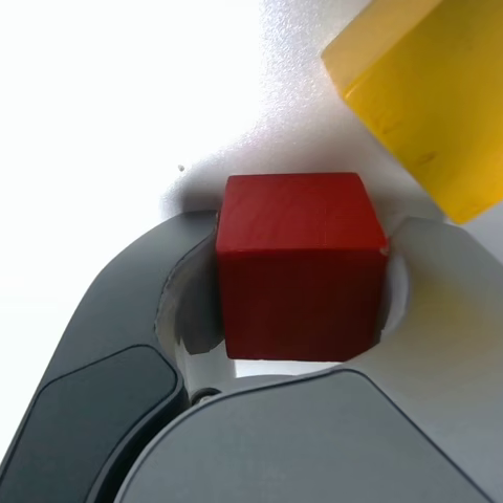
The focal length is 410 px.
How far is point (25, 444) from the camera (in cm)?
6.3
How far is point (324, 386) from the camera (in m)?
0.061
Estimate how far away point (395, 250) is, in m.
0.093
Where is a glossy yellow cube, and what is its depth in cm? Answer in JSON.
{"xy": [445, 94], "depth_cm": 7.1}
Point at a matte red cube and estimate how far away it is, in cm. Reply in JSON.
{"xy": [298, 262], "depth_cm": 9.6}
